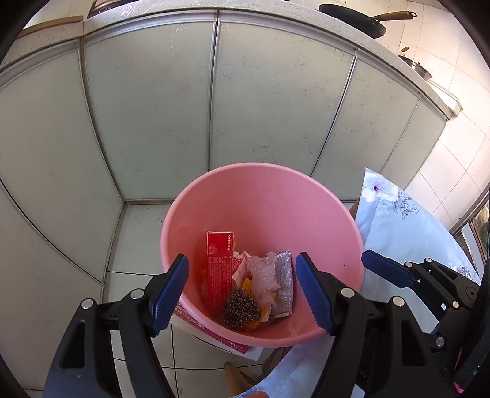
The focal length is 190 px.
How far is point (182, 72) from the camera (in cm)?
36.7
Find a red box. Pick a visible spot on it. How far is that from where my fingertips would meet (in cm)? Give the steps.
Where the fingertips would meet: pixel (243, 257), depth ≈ 13.1 cm
Red box: pixel (218, 269), depth ≈ 26.5 cm
Ahead = object depth - fingertip depth = 26.5 - 13.1 = 13.4 cm
Right of the fingertips ≈ -3.7 cm
Down from the fingertips ≈ 5.5 cm
Total distance = sqrt(ahead^2 + right^2 + down^2) = sqrt(13.4^2 + (-3.7)^2 + 5.5^2) = 14.9 cm
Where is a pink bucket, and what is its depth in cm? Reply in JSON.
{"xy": [275, 196], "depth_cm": 28.4}
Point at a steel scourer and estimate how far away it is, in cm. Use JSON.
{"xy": [240, 313], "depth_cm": 23.9}
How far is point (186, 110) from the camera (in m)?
0.455
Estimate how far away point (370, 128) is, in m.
0.542
